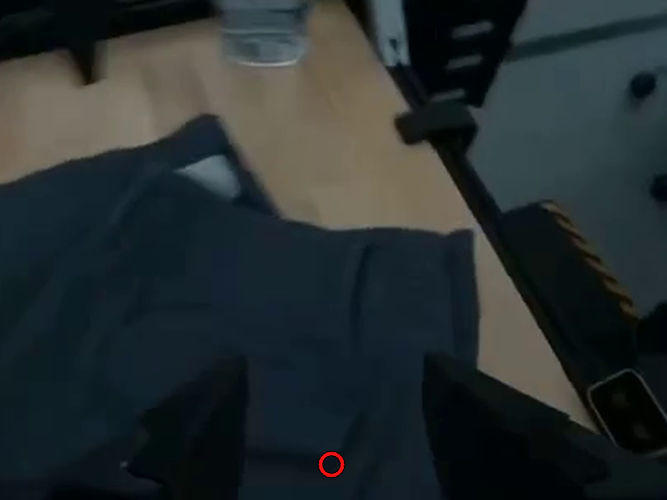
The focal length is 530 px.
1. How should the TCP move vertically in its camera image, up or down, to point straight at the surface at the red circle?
down
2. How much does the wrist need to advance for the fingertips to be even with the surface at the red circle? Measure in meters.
0.106 meters
